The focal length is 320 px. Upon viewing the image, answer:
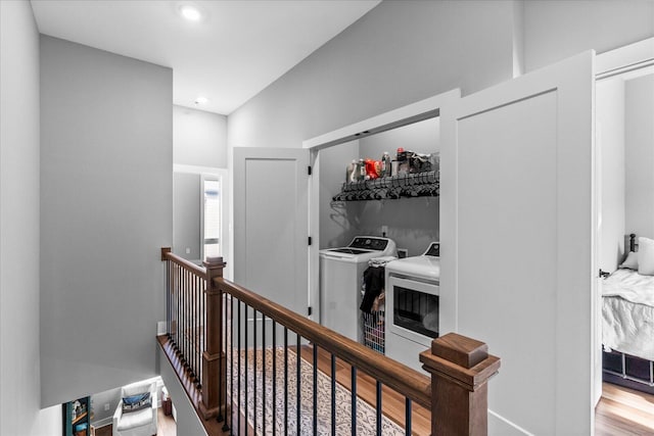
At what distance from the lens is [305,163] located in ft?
10.3

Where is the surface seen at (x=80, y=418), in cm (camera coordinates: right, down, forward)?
(-513, 417, 657)

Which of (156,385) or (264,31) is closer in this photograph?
(264,31)

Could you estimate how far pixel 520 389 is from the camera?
1.50 meters

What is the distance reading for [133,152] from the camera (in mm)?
3150

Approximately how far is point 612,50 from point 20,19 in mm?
3336

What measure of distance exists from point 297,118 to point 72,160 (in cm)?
214

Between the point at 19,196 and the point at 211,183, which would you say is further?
the point at 211,183

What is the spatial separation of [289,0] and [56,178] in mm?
2523

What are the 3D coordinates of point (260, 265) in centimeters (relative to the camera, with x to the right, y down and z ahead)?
(-65, 47, 307)

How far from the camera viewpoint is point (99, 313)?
2.99 metres

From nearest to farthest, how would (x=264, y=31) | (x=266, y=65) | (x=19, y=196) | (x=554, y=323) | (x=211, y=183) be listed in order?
(x=554, y=323)
(x=19, y=196)
(x=264, y=31)
(x=266, y=65)
(x=211, y=183)

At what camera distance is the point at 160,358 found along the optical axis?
10.4 ft

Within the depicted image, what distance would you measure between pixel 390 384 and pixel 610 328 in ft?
8.98

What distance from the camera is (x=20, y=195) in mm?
2084

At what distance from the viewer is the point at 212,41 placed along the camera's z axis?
9.43ft

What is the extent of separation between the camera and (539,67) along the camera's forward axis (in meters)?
1.62

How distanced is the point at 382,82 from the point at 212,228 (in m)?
3.42

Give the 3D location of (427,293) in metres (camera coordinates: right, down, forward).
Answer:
(0.75, 0.56, 2.35)

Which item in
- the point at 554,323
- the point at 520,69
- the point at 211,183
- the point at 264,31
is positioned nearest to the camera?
the point at 554,323

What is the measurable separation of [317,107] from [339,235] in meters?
1.64

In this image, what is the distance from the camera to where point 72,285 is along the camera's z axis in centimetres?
286

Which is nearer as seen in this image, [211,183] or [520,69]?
[520,69]
